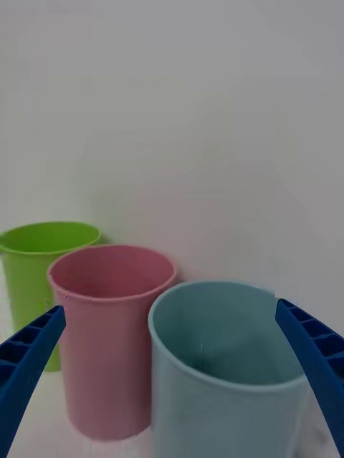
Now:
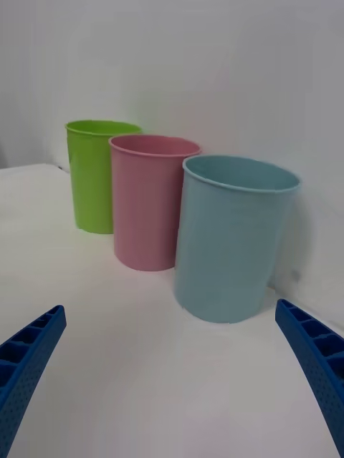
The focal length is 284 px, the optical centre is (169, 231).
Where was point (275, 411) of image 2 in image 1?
out of view
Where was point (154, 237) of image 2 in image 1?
[118, 398]
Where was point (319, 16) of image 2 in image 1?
[307, 120]
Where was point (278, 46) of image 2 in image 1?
[259, 148]
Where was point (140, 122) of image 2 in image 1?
[97, 222]
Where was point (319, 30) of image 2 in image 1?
[311, 134]
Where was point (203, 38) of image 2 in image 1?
[165, 135]
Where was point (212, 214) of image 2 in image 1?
[199, 413]
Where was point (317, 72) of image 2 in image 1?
[316, 182]
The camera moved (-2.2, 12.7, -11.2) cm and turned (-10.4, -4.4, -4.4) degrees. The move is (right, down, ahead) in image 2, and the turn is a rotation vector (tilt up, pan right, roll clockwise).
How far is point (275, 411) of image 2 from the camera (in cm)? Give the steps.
In image 1: out of view, so can't triangulate
Estimated depth ≈ 32.1 cm
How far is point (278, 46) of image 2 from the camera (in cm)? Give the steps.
In image 1: (259, 148)
Lens distortion: too large to triangulate
Estimated depth ≈ 39.9 cm
